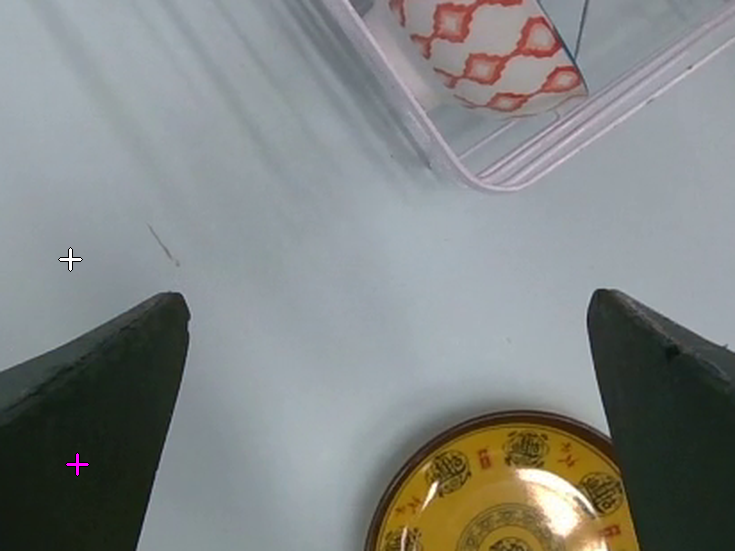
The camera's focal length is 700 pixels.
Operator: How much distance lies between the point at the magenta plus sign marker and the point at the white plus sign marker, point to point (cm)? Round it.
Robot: 26
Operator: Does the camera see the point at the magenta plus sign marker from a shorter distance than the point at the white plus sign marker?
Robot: yes
